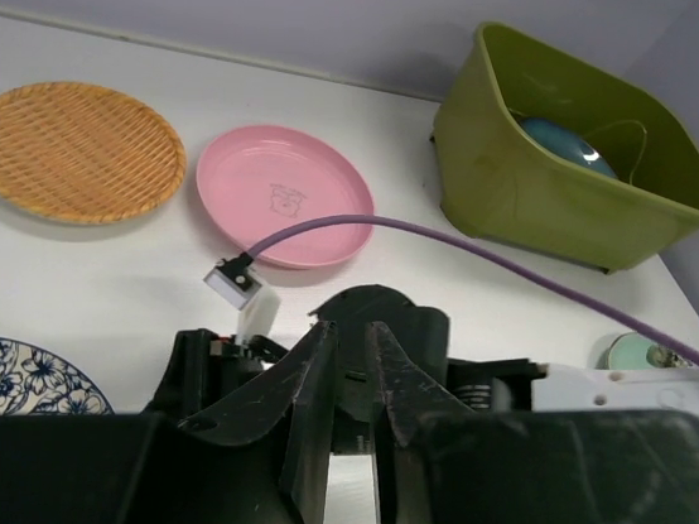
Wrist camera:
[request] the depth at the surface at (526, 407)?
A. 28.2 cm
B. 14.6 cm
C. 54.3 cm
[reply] A. 28.2 cm
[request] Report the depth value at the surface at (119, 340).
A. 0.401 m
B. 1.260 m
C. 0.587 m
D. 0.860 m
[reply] A. 0.401 m
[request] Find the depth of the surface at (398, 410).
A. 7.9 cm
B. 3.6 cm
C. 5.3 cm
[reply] A. 7.9 cm
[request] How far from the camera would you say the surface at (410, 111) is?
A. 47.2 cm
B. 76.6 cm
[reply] B. 76.6 cm
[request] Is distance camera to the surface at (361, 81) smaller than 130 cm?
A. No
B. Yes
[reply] B. Yes
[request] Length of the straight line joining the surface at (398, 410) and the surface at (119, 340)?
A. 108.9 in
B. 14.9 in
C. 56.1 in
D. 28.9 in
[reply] B. 14.9 in
